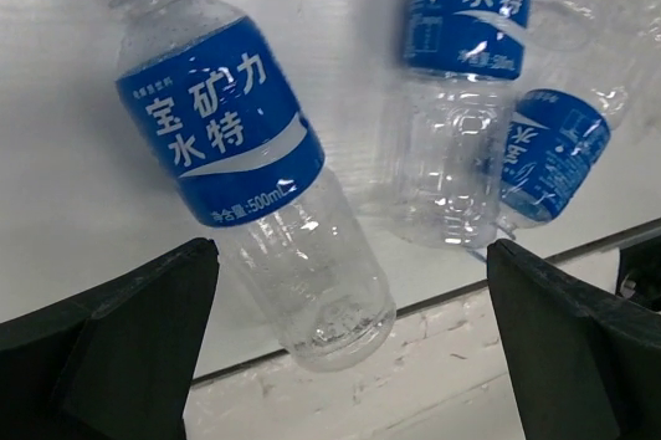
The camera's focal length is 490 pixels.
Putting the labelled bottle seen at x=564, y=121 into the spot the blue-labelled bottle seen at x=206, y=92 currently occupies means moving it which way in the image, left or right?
left

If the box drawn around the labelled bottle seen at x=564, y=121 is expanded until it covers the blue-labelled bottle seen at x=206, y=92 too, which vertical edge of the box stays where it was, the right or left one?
right

